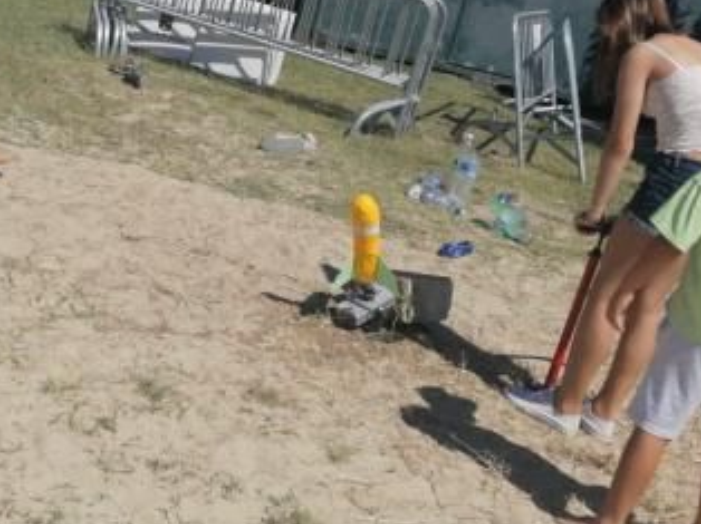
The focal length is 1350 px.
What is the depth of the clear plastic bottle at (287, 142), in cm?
835.5
